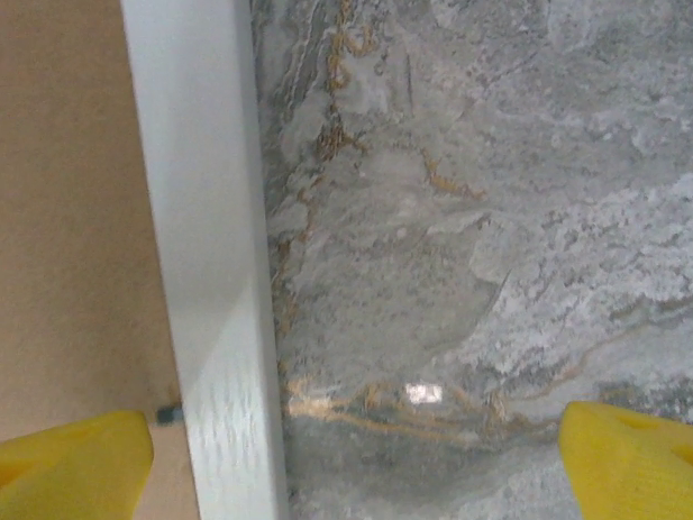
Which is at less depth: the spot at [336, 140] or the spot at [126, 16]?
the spot at [126, 16]
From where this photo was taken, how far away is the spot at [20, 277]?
11 cm
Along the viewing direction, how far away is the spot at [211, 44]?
8 cm
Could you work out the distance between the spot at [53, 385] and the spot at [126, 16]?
10 cm
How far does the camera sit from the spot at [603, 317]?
12 cm
